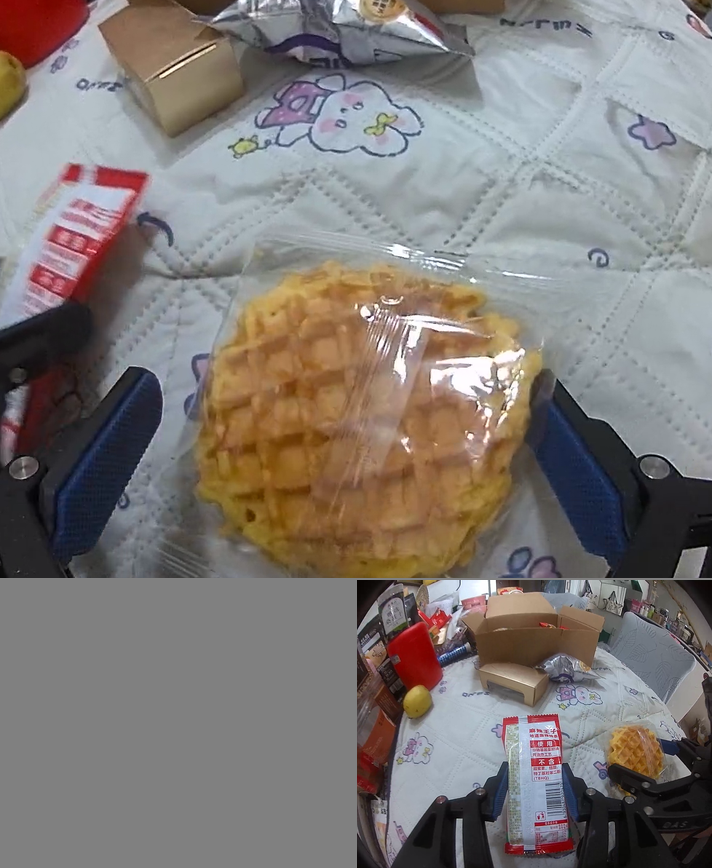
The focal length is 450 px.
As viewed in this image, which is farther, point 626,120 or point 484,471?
point 626,120

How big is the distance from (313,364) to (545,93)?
15.1 cm

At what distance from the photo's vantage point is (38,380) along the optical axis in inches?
4.83

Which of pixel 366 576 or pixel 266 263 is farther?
pixel 266 263

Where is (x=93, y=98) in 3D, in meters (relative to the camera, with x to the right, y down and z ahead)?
(-0.161, -0.113, 0.221)

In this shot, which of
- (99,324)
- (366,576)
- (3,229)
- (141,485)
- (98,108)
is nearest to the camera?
(366,576)

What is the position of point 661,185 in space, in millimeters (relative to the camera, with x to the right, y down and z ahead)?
(118, -36, 140)

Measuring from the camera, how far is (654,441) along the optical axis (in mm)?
98

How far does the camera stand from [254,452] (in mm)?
103

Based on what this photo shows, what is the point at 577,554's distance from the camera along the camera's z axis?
98 mm

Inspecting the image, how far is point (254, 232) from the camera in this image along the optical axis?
156mm

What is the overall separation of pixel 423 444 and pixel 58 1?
409mm

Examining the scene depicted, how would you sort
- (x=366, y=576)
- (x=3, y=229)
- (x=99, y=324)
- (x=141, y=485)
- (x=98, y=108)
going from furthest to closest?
(x=98, y=108), (x=3, y=229), (x=99, y=324), (x=141, y=485), (x=366, y=576)

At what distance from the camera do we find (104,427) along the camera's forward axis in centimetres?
8.1

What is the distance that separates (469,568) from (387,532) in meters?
0.034

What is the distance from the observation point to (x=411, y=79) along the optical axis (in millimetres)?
183

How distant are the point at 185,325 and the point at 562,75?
0.191m

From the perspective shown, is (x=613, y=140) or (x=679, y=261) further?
(x=613, y=140)

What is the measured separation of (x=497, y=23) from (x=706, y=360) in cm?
19.1

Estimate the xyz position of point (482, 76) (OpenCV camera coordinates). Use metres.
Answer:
(0.058, -0.094, 0.179)

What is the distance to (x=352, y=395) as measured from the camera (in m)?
0.104

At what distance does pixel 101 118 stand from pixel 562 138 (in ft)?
0.771

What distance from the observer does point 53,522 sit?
57 mm
